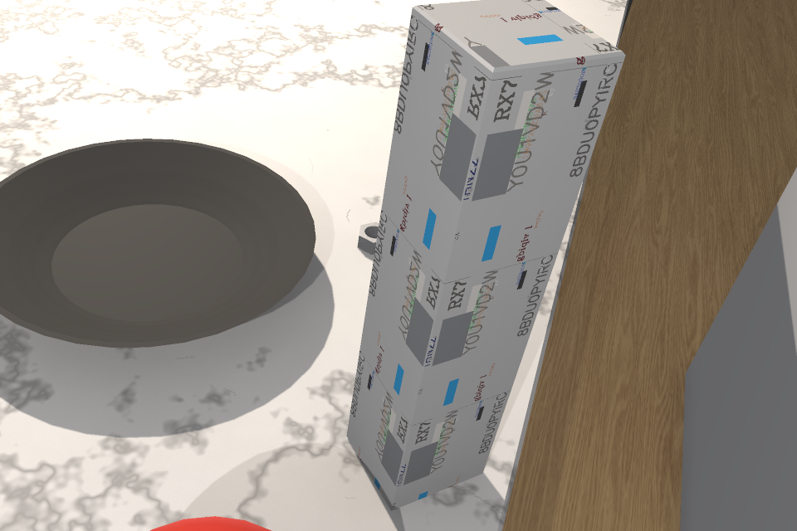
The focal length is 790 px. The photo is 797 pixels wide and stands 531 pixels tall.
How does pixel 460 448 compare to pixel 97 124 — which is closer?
pixel 460 448

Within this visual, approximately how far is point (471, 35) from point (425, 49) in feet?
0.049

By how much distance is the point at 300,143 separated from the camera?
1.633 feet

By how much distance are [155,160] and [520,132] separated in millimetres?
280

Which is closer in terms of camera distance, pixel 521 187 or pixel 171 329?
pixel 521 187

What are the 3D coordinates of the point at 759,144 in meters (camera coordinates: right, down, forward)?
(0.915, -0.306, 2.013)

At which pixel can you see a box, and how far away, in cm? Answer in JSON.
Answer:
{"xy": [470, 229], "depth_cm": 22.0}

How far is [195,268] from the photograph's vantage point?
389 mm

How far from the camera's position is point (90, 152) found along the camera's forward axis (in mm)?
421

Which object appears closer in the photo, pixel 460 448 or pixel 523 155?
pixel 523 155

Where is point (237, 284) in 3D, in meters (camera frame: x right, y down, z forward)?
(-0.078, 0.009, 0.382)

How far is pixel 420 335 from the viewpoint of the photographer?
9.84 inches

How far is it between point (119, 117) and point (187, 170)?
0.302 feet

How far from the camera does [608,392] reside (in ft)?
4.165

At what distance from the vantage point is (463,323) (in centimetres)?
24.8

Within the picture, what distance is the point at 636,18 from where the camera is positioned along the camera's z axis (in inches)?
101.84

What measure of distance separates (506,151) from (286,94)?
0.364 m

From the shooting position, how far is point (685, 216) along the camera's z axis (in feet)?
5.592
